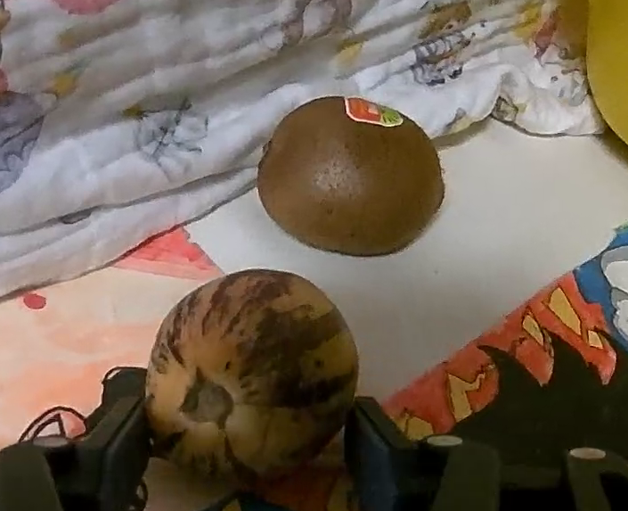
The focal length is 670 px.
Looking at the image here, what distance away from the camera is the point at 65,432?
166mm

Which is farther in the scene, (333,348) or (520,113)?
(520,113)

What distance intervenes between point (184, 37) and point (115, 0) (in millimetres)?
30

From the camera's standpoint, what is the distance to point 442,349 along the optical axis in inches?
8.17

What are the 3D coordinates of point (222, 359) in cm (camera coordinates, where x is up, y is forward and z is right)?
(-2.1, 13.1, -1.8)

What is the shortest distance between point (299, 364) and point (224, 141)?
0.119 m

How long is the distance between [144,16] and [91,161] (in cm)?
4.9

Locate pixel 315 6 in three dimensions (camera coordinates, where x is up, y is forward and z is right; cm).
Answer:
(9.1, 23.1, 0.2)

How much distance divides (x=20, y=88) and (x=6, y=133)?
1.4 cm

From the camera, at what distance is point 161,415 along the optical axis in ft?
0.441

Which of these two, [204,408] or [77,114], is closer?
[204,408]

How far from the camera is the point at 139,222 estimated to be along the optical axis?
8.58 inches

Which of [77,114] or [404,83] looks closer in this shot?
[77,114]

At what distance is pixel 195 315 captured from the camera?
14.3 centimetres

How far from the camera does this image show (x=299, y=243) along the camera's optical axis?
0.238 m

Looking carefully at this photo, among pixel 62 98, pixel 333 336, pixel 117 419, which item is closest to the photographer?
pixel 117 419

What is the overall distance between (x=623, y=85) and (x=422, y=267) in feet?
0.468

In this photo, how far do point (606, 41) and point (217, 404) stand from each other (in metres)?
0.259

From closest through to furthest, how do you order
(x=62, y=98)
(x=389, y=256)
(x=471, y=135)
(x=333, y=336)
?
1. (x=333, y=336)
2. (x=62, y=98)
3. (x=389, y=256)
4. (x=471, y=135)

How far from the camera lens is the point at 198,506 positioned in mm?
154

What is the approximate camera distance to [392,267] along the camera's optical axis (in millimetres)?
236

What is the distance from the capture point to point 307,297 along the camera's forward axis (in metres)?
0.149

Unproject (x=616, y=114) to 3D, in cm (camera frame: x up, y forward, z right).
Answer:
(6.8, 29.6, 15.1)
